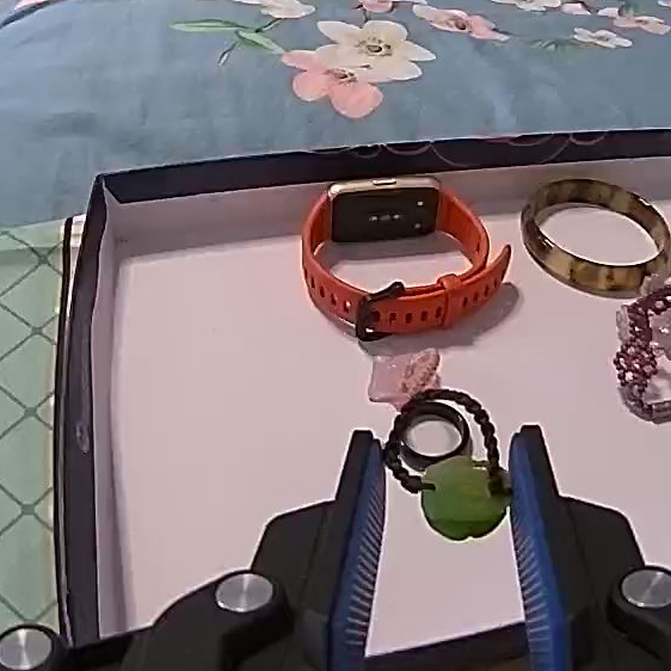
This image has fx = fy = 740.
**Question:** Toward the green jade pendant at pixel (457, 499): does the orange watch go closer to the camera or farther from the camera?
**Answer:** closer

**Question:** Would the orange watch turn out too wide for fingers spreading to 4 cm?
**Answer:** yes

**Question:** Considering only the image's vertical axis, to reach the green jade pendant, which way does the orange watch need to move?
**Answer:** down

